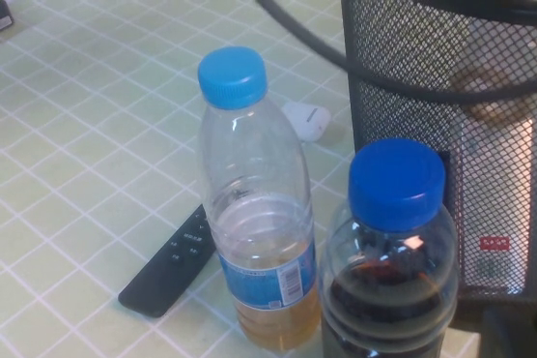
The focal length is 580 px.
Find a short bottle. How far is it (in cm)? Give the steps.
Location: (252, 168)
Opposite edges: (204, 206), (309, 191)
Span in the image = √((309 − 204)² + (206 − 191)²) = 106 px
Physical span ≈ 6.0 cm
Depth = focal length × physical span ÷ span in the image = 580 × 6.0 ÷ 106 = 32.8 cm
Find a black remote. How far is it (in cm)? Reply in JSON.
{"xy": [166, 276], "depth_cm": 48.1}
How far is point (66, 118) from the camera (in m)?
0.638
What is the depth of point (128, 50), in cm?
72.4
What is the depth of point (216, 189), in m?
0.313
